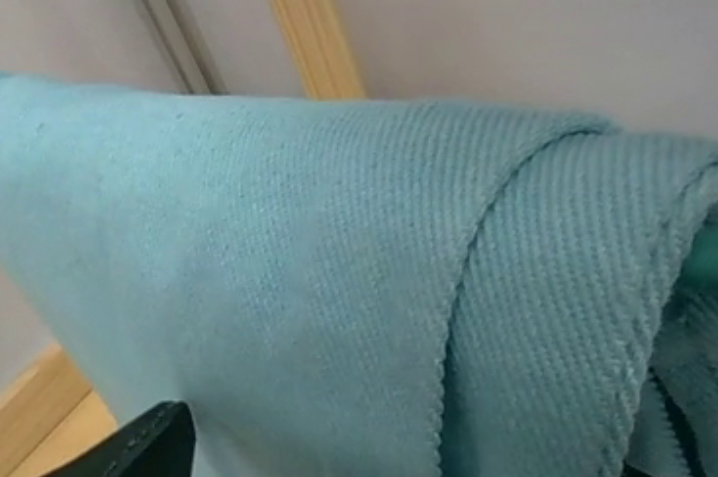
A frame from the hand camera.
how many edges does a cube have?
A cube has 12 edges.
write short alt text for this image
Close-up of light blue ribbed fabric draped in folds, with a dark gripper tip at the lower left.
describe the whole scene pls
A light blue-teal ribbed cloth hangs in folds and fills most of the frame. Behind it is a pale wall with a strip of light wood at the top, and there's more light wood at the lower left. A dark gripper tip pokes in at the bottom left.
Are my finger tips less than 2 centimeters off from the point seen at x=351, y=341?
no
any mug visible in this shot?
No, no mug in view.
